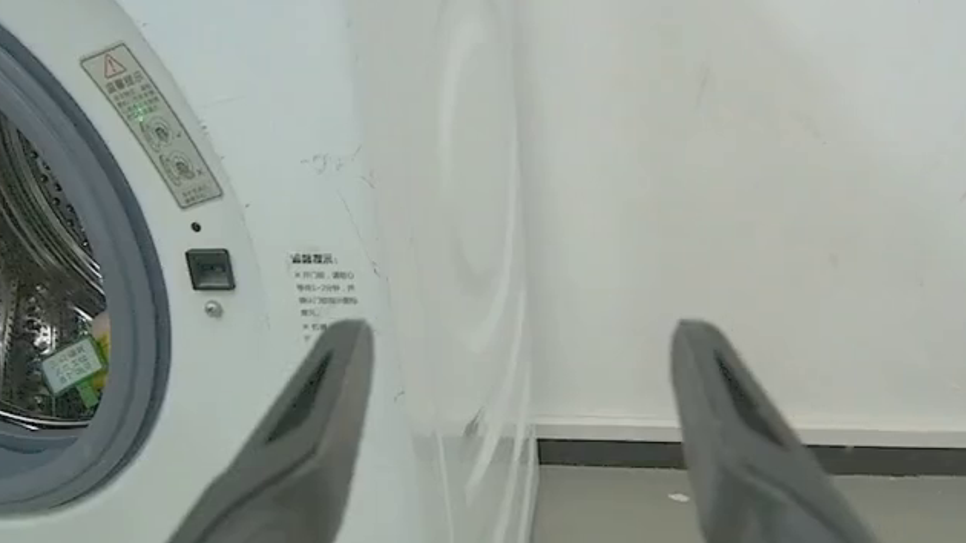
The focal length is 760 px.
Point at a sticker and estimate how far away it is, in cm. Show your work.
Location: (112, 66)
Edges: (102, 51), (207, 202)
Span in pixels = sqrt((207 - 102)^2 + (202 - 51)^2) = 184 px
Physical span ≈ 8.2 cm
Depth = focal length * physical span / span in pixels = 760 * 8.2 / 184 = 33.9 cm
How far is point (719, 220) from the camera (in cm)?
83.3
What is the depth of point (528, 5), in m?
0.78
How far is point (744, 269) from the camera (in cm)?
85.0
